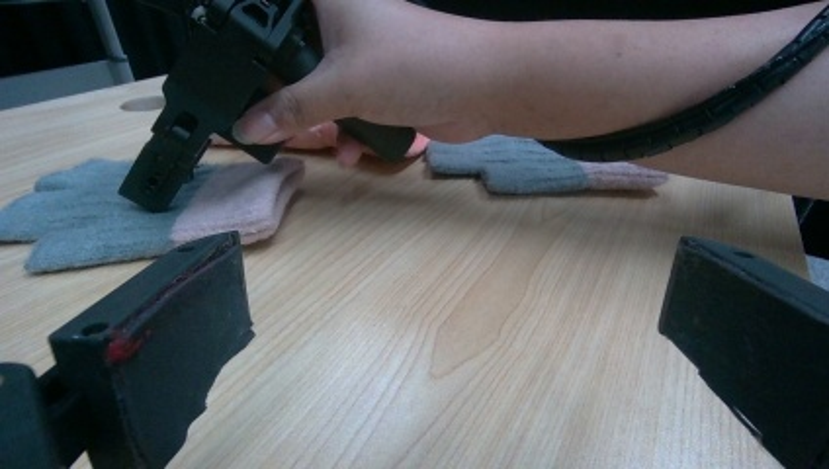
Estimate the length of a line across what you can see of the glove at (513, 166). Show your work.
Actual size ≈ 15.3 cm
Edges: (426, 156), (659, 183)
Size in the image = sqrt((659 - 426)^2 + (183 - 156)^2) = 235 px
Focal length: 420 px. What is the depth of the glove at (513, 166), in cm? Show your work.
Distance = focal length * actual size / size in the image = 420 * 15.3 / 235 = 27.3 cm
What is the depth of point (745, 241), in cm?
23.4
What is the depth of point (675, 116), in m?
0.185
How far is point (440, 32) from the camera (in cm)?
19.0
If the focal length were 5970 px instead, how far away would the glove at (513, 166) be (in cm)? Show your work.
Distance = focal length * actual size / size in the image = 5970 * 15.3 / 235 = 388.7 cm
